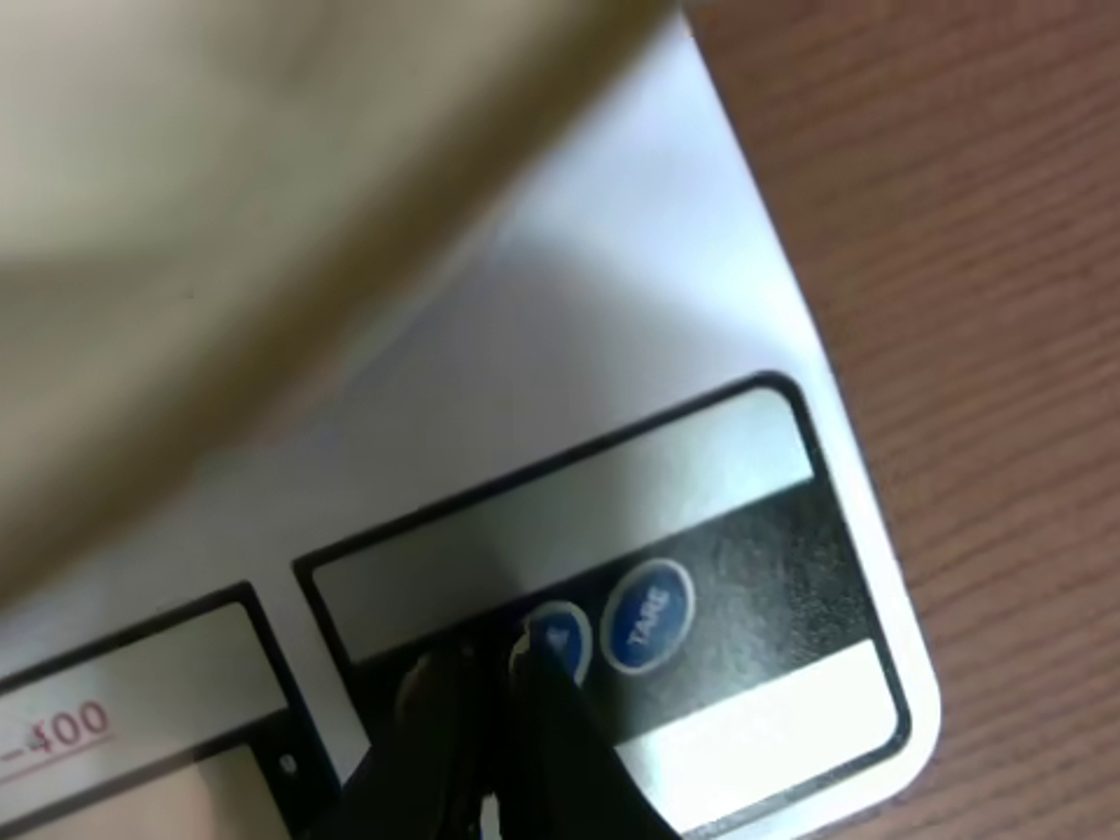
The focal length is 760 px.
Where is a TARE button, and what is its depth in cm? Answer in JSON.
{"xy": [649, 605], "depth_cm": 9.8}
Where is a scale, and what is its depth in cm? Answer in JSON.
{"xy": [568, 467], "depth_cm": 9.5}
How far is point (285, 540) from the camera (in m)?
0.093
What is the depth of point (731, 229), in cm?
9.7
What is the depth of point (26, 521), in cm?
9.0
